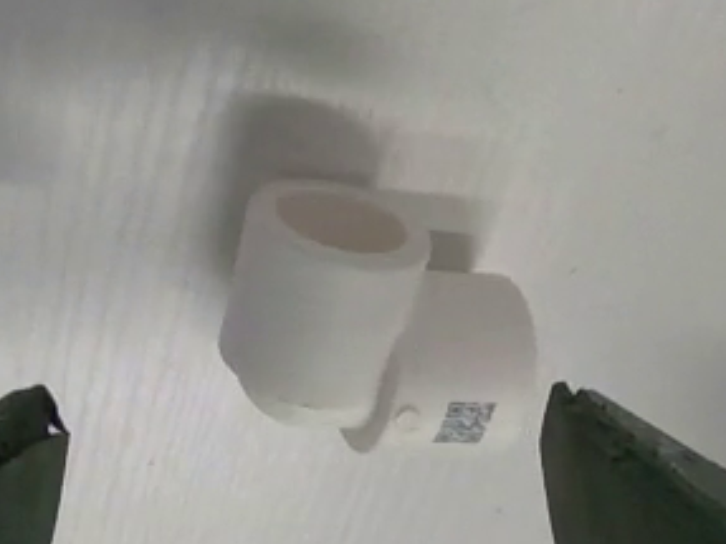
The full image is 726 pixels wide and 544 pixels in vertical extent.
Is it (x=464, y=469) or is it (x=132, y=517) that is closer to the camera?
(x=132, y=517)

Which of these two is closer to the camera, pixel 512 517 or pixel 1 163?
pixel 1 163

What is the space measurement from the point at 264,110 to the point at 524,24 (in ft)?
0.17

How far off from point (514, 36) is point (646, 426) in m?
0.09

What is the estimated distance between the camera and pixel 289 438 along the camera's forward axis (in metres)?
0.23

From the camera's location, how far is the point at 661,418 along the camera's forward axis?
258mm

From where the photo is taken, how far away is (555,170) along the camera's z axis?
20.5 centimetres

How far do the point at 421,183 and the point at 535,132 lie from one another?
25 mm

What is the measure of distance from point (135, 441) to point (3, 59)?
91 millimetres

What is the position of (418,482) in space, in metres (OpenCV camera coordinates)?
(0.014, 0.052, 0.247)

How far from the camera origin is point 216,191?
0.19m

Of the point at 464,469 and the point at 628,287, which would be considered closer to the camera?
the point at 628,287

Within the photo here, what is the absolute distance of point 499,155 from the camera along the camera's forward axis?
0.20 meters

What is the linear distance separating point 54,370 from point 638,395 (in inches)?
5.58

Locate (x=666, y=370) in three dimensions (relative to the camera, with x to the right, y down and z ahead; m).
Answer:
(0.075, 0.024, 0.248)

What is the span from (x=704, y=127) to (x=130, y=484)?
0.15 meters

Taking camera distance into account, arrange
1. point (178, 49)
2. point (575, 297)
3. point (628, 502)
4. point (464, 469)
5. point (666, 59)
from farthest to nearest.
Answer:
point (464, 469)
point (575, 297)
point (666, 59)
point (178, 49)
point (628, 502)

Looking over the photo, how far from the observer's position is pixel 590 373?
9.51 inches

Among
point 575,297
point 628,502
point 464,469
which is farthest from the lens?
point 464,469

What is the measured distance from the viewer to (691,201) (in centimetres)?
22.0

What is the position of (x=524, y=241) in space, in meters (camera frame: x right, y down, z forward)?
(0.034, -0.006, 0.213)

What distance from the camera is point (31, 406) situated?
132mm

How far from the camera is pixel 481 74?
18.8 cm
